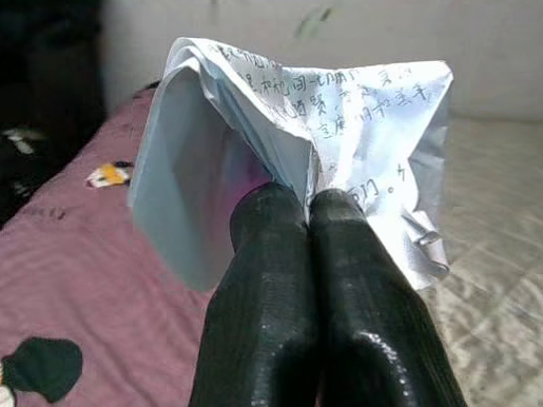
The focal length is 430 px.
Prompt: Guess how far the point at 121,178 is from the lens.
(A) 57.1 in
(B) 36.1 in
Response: B

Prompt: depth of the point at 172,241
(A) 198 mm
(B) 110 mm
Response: B

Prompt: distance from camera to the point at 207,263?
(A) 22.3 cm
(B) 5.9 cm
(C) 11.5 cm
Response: C

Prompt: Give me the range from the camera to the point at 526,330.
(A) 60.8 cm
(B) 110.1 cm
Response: A

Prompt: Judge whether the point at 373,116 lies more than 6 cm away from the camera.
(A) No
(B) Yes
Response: B

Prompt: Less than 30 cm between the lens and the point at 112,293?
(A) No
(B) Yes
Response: A

